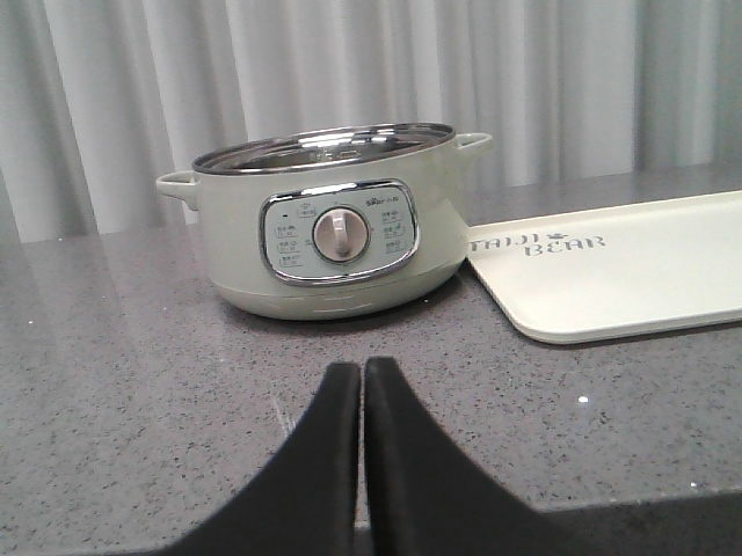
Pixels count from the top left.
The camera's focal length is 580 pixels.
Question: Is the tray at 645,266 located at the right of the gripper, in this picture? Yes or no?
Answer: Yes

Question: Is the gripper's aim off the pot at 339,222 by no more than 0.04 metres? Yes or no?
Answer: No

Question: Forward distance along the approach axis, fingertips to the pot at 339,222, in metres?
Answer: ~0.283 metres

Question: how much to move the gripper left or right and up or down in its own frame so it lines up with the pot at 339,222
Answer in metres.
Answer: Left by 0.008 metres, down by 0.056 metres

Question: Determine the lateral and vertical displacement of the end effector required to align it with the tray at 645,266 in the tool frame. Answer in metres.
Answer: Right by 0.246 metres, down by 0.116 metres

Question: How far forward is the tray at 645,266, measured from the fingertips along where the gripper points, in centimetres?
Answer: ~34.3 centimetres

